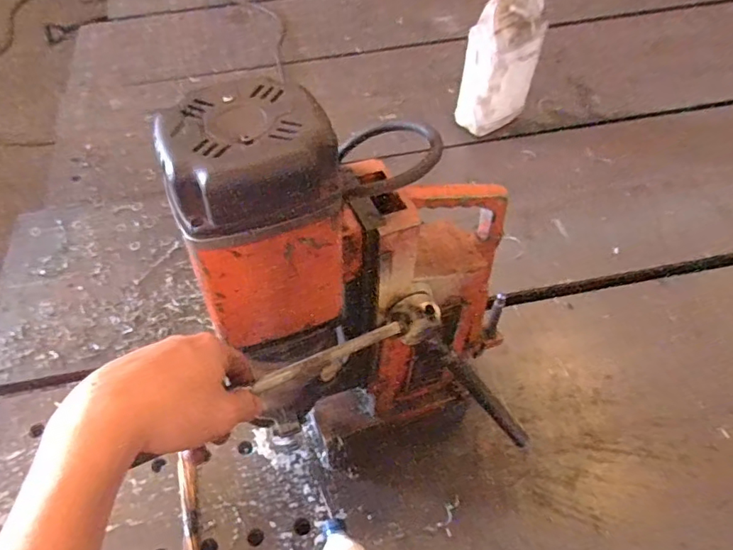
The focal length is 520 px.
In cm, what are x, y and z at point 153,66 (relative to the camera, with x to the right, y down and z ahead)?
(-63.4, -61.5, 151.5)

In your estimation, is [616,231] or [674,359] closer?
[674,359]

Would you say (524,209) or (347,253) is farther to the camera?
(524,209)

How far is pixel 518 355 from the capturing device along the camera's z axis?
3.034 feet

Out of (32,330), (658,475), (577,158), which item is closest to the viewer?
(658,475)

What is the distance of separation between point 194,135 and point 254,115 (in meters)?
0.05

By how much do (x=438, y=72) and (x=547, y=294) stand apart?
748mm

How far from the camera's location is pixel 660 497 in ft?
2.56

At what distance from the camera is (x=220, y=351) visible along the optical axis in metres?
0.32

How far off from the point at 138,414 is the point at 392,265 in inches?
12.24

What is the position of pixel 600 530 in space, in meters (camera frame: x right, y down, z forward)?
(0.325, 0.360, 0.741)

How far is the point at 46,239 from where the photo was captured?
1.08 m

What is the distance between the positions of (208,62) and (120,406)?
1497mm

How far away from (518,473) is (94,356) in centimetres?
74.2

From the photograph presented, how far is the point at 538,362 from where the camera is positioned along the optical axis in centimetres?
91.7

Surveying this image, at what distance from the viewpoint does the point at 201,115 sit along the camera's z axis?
1.325 feet

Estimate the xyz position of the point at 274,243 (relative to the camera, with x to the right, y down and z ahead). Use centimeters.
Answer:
(-7.6, -2.5, 41.7)

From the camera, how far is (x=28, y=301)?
3.179ft

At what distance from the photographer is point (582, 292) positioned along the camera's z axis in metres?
1.00

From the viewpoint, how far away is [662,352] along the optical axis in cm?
96.0

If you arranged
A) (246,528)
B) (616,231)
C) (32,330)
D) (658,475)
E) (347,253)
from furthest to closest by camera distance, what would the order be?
(616,231)
(32,330)
(658,475)
(246,528)
(347,253)

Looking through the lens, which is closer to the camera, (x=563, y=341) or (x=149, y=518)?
(x=149, y=518)

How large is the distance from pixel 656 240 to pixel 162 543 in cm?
107.3
